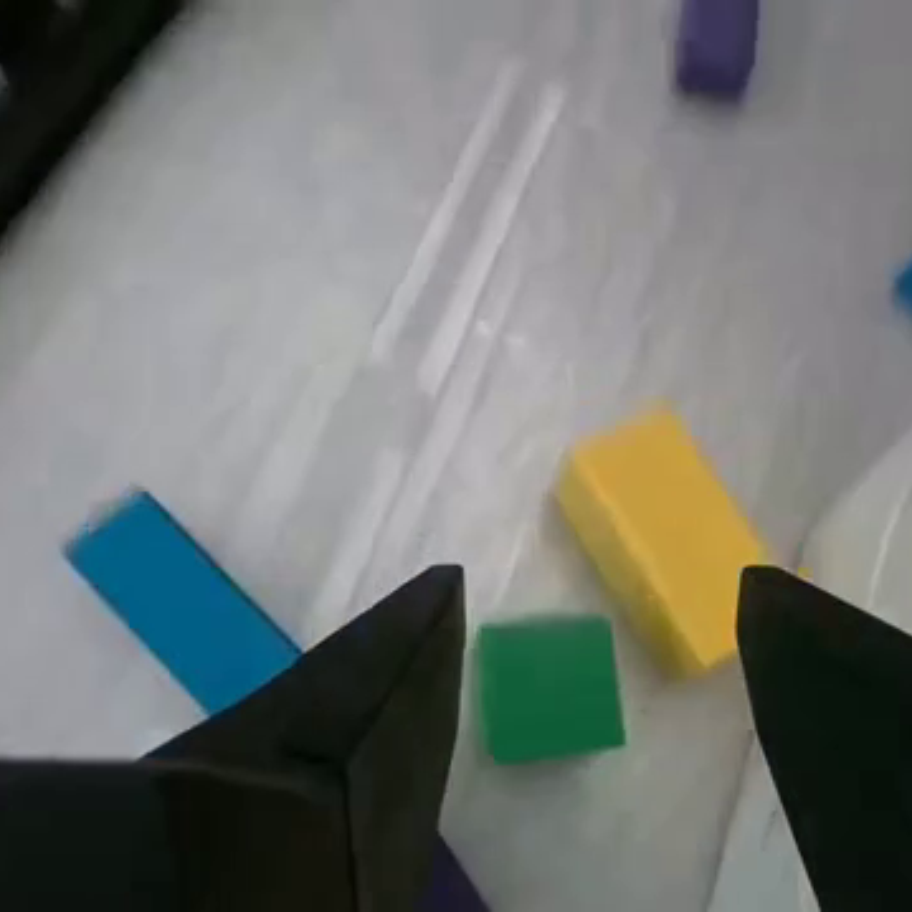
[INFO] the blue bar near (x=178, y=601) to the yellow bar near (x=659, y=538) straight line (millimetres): 115
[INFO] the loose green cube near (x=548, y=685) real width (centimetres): 3.1
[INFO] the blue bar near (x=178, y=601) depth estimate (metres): 0.193
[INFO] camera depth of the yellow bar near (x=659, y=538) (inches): 7.7
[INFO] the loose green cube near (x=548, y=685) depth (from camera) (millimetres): 181
